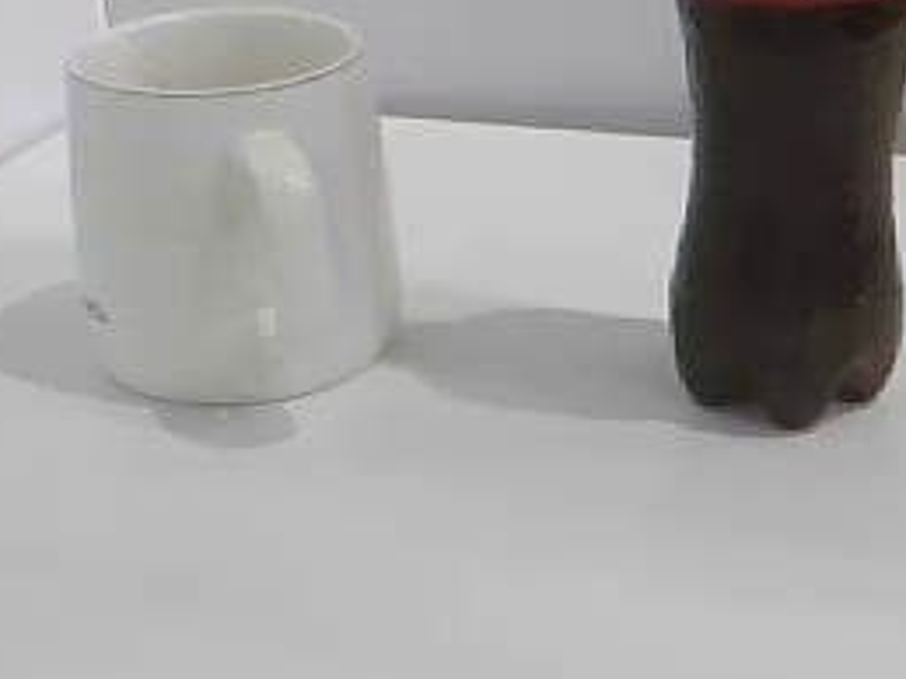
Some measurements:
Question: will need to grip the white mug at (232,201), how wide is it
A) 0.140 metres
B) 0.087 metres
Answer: B

